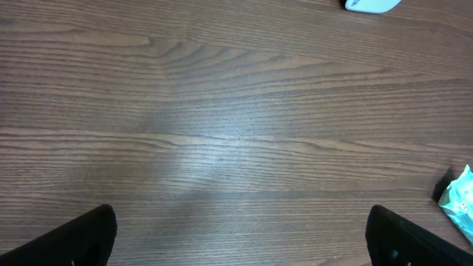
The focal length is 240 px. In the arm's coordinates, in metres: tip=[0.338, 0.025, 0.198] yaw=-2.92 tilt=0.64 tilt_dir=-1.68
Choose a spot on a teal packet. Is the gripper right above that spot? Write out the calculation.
Teal packet: at (455, 202)
Where the gripper would land: (196, 185)
Gap right in the picture ≈ 0.388 m
Gap up in the picture ≈ -0.026 m
Picture right, in the arm's axes = (cos(yaw), sin(yaw)) = (cos(-2.92), sin(-2.92)) = (-0.976, -0.220)
Picture up, in the arm's axes = (-sin(yaw), cos(yaw)) = (0.220, -0.976)
Move = gap right × picture right + gap up × picture up = 0.388 × (-0.976, -0.220) + (-0.026) × (0.220, -0.976) = (-0.384, -0.060) m
Goal = tip + move = (0.338, 0.025) + (-0.384, -0.060) = (-0.046, -0.035) m
Distance to move = √((-0.384)² + (-0.060)²) = 0.389 m
Lined up (within 0.02 m)? 0.389 ≥ 0.02, so no
